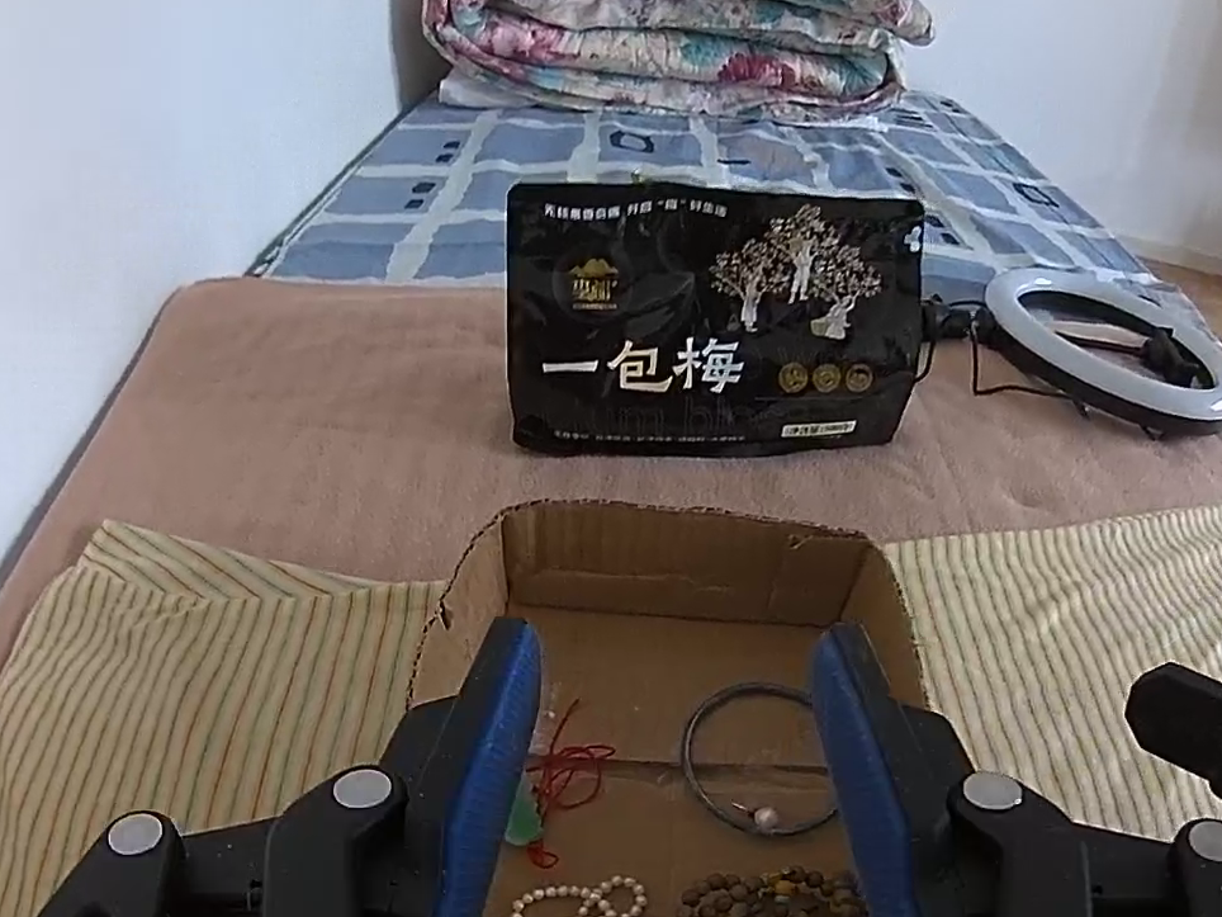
compared to the black snack bag at [713, 320], is the open cardboard box at [465, 589] closer to or farther from the camera?
Answer: closer
With the black snack bag at [713, 320] as the goal, is the required motion of the open cardboard box at [465, 589] to the left or to the right in the image?
Answer: right
Hey, the place where the open cardboard box at [465, 589] is: how would the green pendant at [548, 784] have to move to get there, in the camera's left/right, up/down and forward/back? Give it in metres. Use signs: + is right and up and forward.
Answer: (-0.032, 0.075, 0.014)
Check this for me: is the black snack bag at [713, 320] narrower than 0.06 metres?
Answer: No.
In the image, to move the green pendant to the black snack bag at [713, 320], is the direction down or up?
Answer: up
